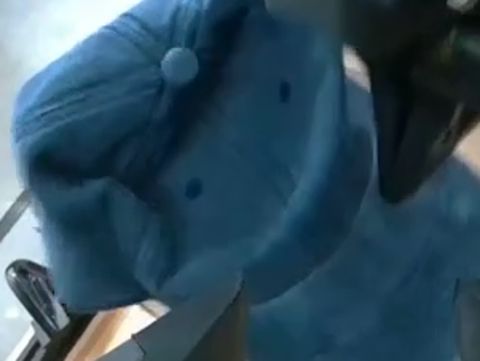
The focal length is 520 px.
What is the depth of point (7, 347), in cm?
152.5
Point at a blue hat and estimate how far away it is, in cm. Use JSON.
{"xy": [193, 126], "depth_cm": 25.0}
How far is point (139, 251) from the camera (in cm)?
24.3
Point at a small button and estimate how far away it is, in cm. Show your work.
Position in the image: (179, 63)
Edges: (173, 48), (185, 84)
Size in the image = √((185 − 173)² + (84 − 48)²) = 38 px
Actual size ≈ 1.7 cm
Depth = focal length × actual size ÷ size in the image = 520 × 1.7 ÷ 38 = 23.3 cm
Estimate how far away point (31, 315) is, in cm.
35.9
